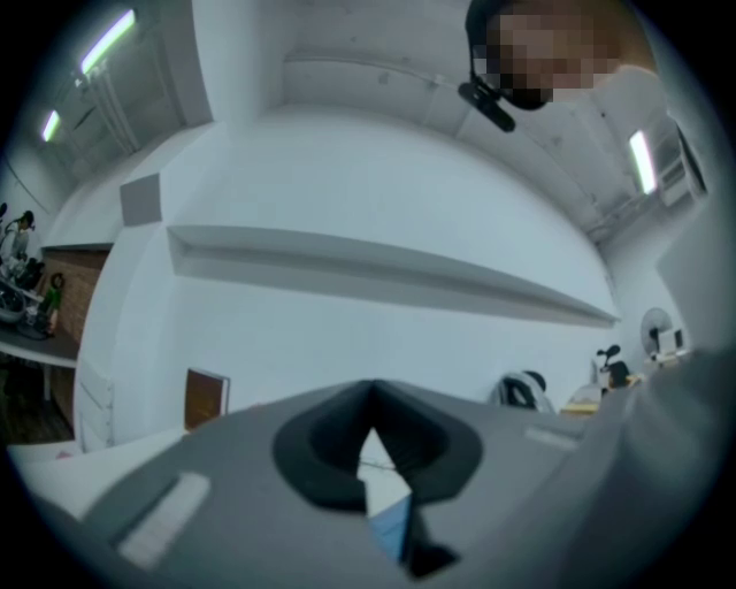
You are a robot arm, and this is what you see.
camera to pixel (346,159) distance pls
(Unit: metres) 0.717 metres
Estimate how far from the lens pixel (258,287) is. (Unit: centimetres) 58.6 centimetres
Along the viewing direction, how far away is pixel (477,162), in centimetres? 109.5 centimetres
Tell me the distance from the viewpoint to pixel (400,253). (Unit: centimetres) 60.1 centimetres
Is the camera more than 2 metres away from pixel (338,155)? no
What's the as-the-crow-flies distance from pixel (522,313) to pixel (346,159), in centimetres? 124.0 centimetres
